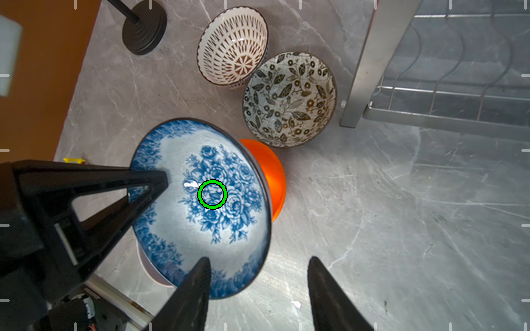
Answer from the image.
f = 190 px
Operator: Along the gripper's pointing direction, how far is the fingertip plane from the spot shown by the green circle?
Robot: 2.9 inches.
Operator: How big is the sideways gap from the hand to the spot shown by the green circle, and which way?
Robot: Left: 1.7 inches.
